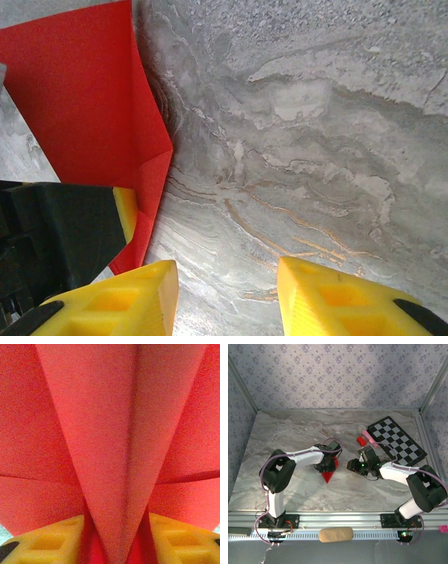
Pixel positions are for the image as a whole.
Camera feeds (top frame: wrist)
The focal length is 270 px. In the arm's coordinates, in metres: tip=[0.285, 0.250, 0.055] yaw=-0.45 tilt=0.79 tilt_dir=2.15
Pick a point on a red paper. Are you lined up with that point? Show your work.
Red paper: at (84, 92)
Where the gripper would land if it went straight down: (284, 241)
Offset right in the picture: about -0.123 m
Offset up in the picture: about 0.080 m
Picture right, in the arm's axes = (cos(yaw), sin(yaw)) = (cos(-0.45), sin(-0.45)) = (0.900, -0.435)
Picture up, in the arm's axes = (-sin(yaw), cos(yaw)) = (0.435, 0.900)
Move = offset right * picture right + offset up * picture up = -0.123 * (0.900, -0.435) + 0.080 * (0.435, 0.900) = (-0.076, 0.126) m
New position = tip + move = (0.285, 0.250) + (-0.076, 0.126) = (0.209, 0.376) m
Distance to move = sqrt((-0.076)^2 + 0.126^2) = 0.147 m
Lined up (within 0.02 m)? 0.147 >= 0.02, so no
